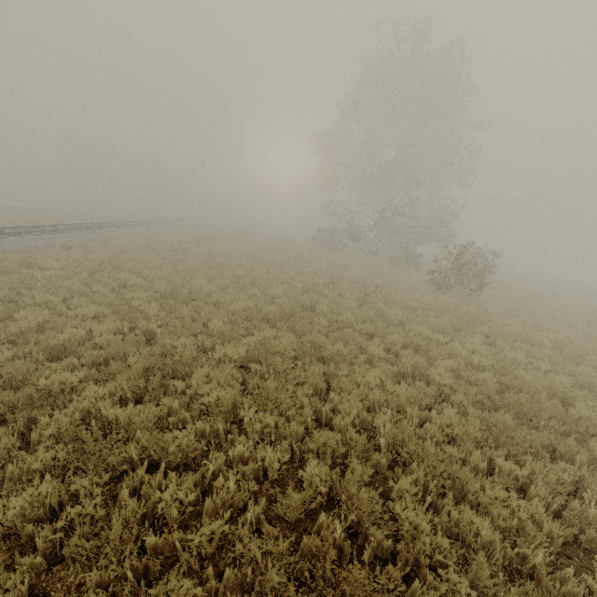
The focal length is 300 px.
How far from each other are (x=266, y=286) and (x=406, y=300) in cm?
629

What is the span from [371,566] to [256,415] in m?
2.31

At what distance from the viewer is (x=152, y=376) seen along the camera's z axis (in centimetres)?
513

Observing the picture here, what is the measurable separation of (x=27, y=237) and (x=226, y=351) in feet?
52.1

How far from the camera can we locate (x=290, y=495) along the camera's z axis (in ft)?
12.3

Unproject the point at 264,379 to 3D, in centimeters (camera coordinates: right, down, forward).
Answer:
(-72, 171, 634)

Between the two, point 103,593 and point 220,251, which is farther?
point 220,251

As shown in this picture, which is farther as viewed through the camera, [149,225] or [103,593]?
[149,225]

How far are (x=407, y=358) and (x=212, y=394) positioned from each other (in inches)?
217

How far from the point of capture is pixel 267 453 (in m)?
4.09

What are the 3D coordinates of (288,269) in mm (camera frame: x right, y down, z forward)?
(-582, -1747, 17750)

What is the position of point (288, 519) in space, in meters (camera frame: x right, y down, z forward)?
(-0.12, 2.64, 3.57)

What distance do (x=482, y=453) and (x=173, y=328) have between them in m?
6.88

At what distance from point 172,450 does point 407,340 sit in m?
6.91

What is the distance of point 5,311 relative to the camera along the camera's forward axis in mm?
7488

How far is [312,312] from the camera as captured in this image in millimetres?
10930

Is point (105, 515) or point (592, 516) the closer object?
point (105, 515)

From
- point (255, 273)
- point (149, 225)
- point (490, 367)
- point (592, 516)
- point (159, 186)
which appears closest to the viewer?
point (592, 516)

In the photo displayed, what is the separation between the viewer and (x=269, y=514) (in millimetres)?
3688

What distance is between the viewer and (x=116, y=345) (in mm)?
6559

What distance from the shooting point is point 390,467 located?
4.66 metres

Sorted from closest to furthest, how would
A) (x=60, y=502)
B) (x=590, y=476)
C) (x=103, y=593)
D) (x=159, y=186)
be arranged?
(x=103, y=593) → (x=60, y=502) → (x=590, y=476) → (x=159, y=186)
